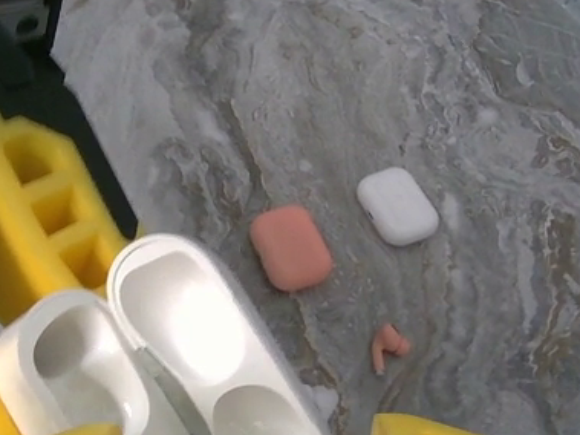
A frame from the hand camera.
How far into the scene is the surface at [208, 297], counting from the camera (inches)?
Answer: About 4.1 in.
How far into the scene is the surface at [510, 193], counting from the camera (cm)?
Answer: About 47.7 cm.
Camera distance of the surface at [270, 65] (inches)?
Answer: About 20.4 in.
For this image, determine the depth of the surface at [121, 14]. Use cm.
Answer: About 52.7 cm.
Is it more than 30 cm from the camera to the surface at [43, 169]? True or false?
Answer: False.
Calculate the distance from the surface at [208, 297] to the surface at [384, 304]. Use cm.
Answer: About 31.8 cm.
